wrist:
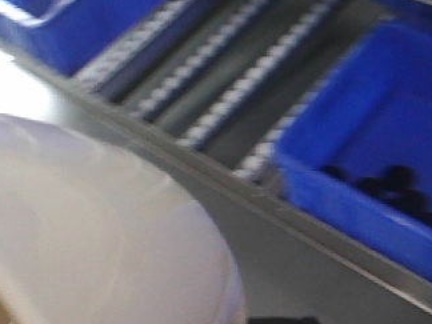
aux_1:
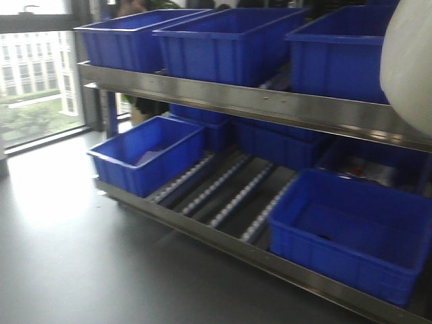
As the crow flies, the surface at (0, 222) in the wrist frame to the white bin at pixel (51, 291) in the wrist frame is 1.2 centimeters.
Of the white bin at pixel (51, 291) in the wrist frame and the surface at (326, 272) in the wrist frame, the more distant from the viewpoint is the surface at (326, 272) in the wrist frame.
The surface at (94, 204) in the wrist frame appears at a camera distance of 10.5 centimeters.
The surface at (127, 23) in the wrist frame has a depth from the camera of 148.3 centimeters.
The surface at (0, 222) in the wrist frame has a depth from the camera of 8.6 centimeters.
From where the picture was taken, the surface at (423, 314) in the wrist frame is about 113.2 centimeters away.
